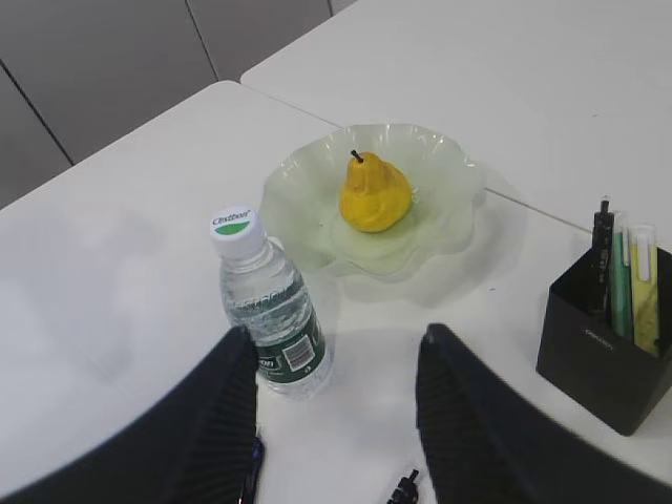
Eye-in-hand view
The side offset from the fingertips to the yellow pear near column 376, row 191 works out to 4.8 cm to the right.
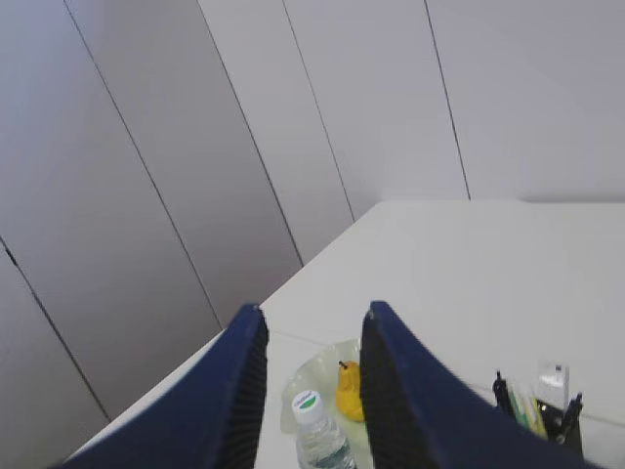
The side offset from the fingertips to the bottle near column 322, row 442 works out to 1.7 cm to the right.
